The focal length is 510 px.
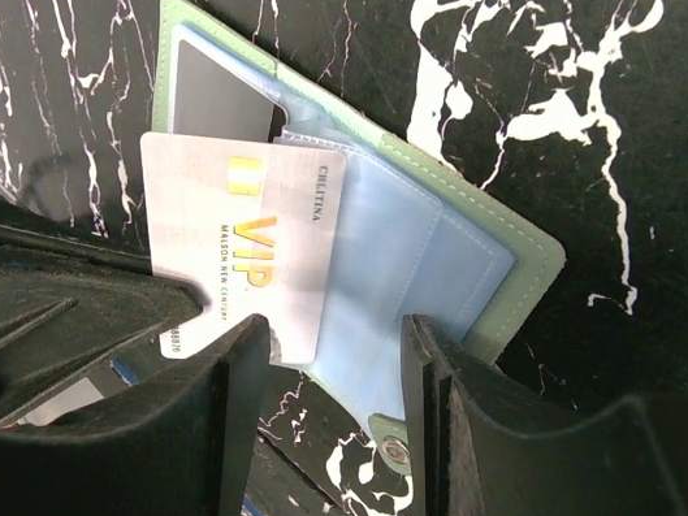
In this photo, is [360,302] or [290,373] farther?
[290,373]

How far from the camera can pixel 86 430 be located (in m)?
0.063

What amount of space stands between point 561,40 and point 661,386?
0.266 feet

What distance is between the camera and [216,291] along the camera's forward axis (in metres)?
0.165

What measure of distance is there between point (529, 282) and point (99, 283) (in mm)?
119

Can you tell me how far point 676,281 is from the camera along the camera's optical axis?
0.346 feet

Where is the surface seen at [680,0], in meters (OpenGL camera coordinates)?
(0.061, 0.047, -0.090)

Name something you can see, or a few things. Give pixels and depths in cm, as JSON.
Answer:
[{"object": "desk", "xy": [622, 104], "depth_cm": 10.2}]

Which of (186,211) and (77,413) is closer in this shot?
(77,413)

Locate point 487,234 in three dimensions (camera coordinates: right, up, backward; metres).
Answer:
(0.036, 0.006, -0.128)

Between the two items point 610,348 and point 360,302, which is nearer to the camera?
point 610,348

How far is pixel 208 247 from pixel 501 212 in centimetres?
8.5

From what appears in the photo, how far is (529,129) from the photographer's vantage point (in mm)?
116

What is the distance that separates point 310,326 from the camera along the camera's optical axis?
0.177m

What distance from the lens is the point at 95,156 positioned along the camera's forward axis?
273mm

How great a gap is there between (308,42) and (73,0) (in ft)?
0.487

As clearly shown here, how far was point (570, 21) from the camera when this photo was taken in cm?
10.3

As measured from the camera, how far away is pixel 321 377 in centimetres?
19.0
